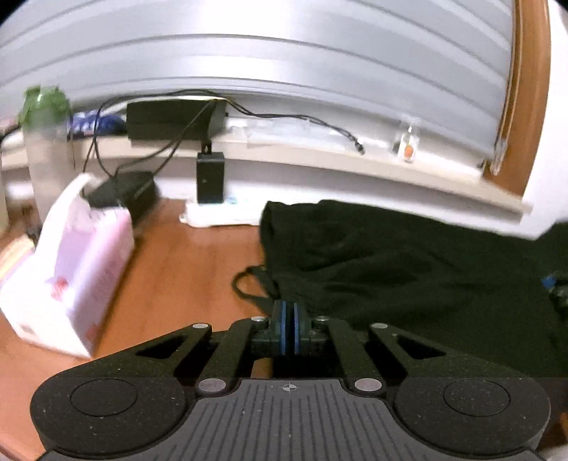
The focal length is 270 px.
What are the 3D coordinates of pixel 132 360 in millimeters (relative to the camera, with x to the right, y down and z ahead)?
(-48, 35, 65)

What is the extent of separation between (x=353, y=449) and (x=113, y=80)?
556 mm

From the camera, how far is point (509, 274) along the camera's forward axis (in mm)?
350

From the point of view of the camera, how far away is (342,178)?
445 mm

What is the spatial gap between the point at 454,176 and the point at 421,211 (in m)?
0.107

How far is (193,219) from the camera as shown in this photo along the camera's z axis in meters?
0.349

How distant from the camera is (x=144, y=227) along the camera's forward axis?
0.333 m

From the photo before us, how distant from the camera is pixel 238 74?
1.237 ft

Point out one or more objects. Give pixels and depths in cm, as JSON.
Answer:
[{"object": "brown table", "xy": [170, 270], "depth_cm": 27.2}, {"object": "pink tissue box", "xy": [75, 270], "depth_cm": 16.0}]

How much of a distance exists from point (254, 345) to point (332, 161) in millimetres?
341

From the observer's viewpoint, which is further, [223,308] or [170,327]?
[223,308]

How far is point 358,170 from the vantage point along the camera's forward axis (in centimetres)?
39.7

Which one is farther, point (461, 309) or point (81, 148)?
point (81, 148)

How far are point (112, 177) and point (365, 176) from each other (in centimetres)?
42.0

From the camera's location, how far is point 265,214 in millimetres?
332

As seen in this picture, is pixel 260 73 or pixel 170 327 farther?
pixel 260 73

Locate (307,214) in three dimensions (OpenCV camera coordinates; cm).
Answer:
(2.2, -3.6, 33.3)

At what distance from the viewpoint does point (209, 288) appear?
0.853 ft
